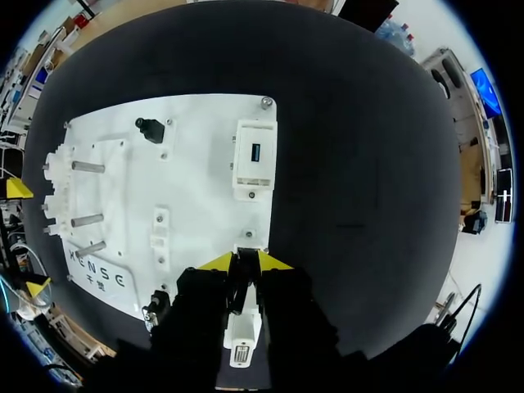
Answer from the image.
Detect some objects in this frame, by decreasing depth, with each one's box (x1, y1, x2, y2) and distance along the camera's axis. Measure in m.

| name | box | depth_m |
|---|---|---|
| white mounting board | [64, 94, 277, 318] | 0.135 |
| white plastic bracket | [150, 207, 170, 273] | 0.134 |
| white plastic bracket | [158, 118, 177, 161] | 0.133 |
| white rectangular socket | [233, 120, 278, 201] | 0.115 |
| black connector | [135, 118, 165, 144] | 0.105 |

